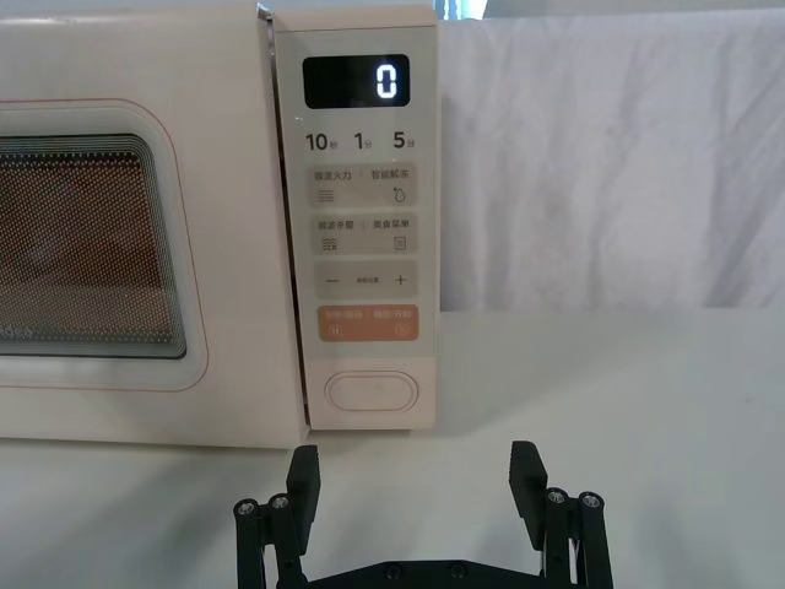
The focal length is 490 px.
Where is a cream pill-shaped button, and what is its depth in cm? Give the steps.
Location: (372, 394)
Edge pixels: (325, 391), (417, 391)
Apparent size = 417 - 325 = 92 px
True size ~ 5.6 cm
Depth = focal length * true size / apparent size = 490 * 5.6 / 92 = 29.8 cm
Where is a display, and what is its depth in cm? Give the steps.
Location: (356, 82)
Edge pixels: (303, 83), (409, 80)
Apparent size = sqrt((409 - 303)**2 + (83 - 80)**2) = 106 px
True size ~ 5.2 cm
Depth = focal length * true size / apparent size = 490 * 5.2 / 106 = 24.0 cm
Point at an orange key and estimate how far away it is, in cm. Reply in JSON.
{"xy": [369, 322], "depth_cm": 28.0}
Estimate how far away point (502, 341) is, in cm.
45.5
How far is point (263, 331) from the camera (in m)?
0.285
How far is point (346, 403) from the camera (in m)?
0.300
